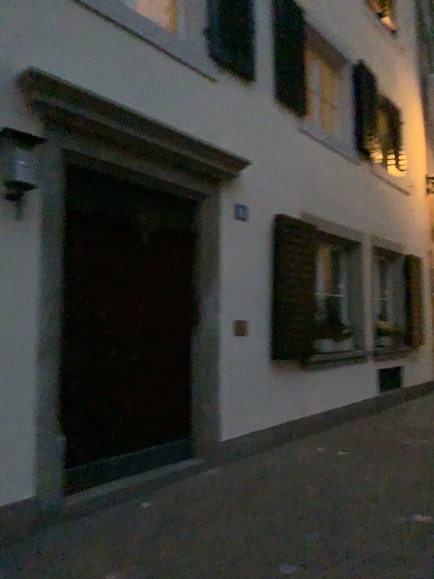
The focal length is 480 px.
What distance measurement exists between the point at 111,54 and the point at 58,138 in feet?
2.93

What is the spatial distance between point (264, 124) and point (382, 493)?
3515 millimetres

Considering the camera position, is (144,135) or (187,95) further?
(187,95)

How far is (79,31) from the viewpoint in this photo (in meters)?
3.32

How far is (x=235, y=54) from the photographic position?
4.59 metres

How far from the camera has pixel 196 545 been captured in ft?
9.30

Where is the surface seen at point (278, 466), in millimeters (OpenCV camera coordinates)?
(548, 1615, 4258)

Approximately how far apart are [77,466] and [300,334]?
249 centimetres

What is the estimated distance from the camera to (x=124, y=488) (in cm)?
353

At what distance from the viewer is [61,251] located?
327 cm

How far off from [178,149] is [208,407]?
7.24 ft

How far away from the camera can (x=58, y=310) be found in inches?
126

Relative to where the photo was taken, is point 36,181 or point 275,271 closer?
point 36,181

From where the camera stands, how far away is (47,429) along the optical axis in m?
3.04

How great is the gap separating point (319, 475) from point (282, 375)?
3.71 feet

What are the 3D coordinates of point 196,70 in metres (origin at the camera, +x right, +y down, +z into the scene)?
(-0.17, -1.88, 4.25)

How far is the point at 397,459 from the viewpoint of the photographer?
14.9 feet

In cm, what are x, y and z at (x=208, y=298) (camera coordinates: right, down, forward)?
(-7, 14, 432)

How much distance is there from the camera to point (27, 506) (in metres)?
2.90

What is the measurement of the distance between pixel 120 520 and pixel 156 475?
2.26 feet

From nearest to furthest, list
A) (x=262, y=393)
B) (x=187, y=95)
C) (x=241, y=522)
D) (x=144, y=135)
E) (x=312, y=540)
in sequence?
1. (x=312, y=540)
2. (x=241, y=522)
3. (x=144, y=135)
4. (x=187, y=95)
5. (x=262, y=393)

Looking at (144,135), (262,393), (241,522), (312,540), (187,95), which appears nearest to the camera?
(312,540)
